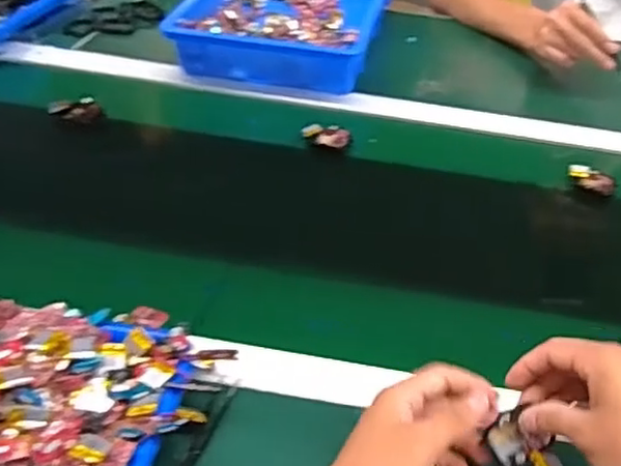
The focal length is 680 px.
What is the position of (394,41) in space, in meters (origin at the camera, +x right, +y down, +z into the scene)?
(0.123, -0.265, 0.978)

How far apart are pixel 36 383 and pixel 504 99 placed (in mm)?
687

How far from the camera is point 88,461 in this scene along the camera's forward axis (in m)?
0.44

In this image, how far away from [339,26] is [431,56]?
14.1cm

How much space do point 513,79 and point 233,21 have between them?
15.25 inches

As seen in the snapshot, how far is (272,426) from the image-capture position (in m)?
0.53

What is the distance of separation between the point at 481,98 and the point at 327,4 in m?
0.28

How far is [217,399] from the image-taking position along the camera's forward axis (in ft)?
1.72

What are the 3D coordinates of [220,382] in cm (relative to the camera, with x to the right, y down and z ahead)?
(-6.6, 11.7, 53.9)

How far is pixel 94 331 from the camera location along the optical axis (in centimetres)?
54.0

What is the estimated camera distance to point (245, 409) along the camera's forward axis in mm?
527

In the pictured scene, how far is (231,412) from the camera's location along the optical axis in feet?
1.71

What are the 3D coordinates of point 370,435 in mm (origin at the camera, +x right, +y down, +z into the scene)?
(37, 123, 402)

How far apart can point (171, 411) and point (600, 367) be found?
296 mm

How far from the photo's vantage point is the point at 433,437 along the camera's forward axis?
0.40 meters

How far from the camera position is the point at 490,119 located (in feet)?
2.86

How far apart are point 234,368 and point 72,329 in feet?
0.39

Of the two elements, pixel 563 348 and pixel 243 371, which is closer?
pixel 563 348

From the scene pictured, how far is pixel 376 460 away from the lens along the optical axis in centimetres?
39.2
